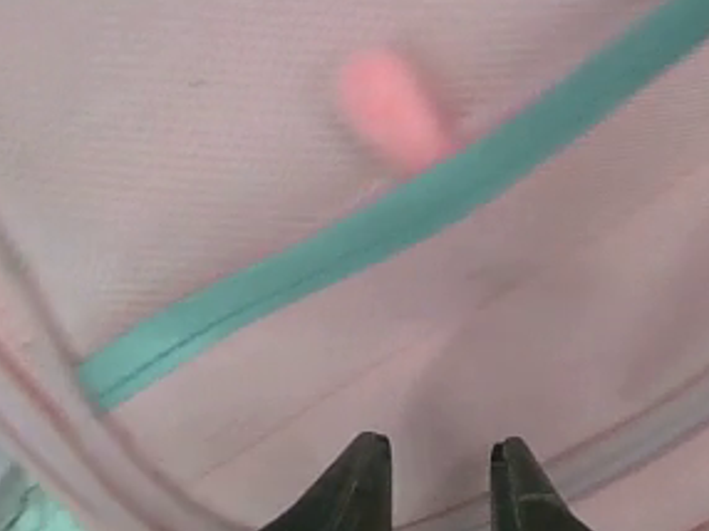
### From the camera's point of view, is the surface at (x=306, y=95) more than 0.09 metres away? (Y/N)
Y

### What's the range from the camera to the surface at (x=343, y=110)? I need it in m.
0.167 metres

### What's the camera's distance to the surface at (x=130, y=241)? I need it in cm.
17.8 centimetres

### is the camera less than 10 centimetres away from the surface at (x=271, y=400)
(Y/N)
N

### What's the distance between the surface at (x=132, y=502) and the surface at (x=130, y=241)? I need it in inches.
1.9 inches

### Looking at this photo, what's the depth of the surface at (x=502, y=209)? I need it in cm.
15.8 centimetres

